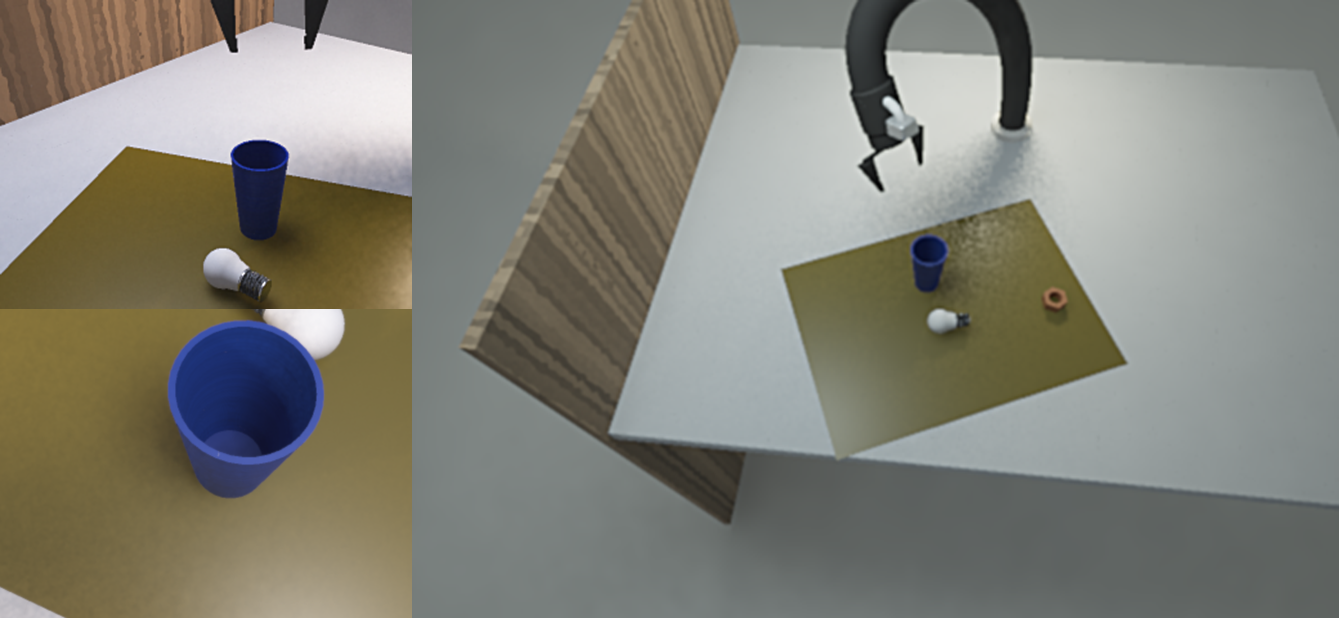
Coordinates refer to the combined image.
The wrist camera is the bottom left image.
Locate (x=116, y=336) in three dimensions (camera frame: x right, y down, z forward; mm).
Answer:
(-59, -84, 338)

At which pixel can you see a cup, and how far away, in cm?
[243, 402], 28.2 cm

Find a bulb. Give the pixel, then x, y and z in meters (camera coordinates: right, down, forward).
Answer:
(291,309), at (0.052, -0.093, 0.304)

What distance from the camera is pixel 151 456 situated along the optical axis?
0.32 meters

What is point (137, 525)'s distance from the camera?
303mm

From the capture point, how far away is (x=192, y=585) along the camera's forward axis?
11.56 inches

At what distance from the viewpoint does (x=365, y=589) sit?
0.29m

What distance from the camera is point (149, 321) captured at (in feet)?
1.12

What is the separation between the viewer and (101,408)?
1.060 feet

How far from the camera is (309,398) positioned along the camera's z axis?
220 mm

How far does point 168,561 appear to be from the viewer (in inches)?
11.70
